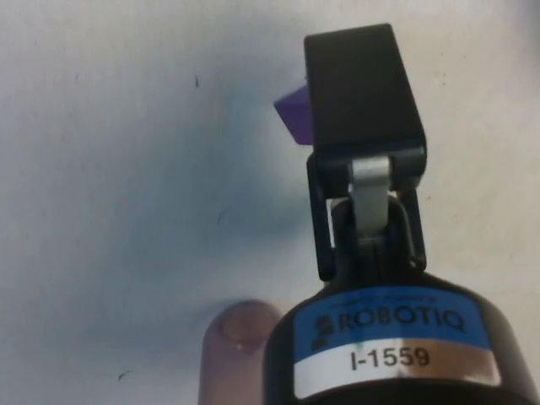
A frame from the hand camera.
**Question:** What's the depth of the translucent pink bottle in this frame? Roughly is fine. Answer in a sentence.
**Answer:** In this image, the depth of the translucent pink bottle is roughly 0.34 metres.

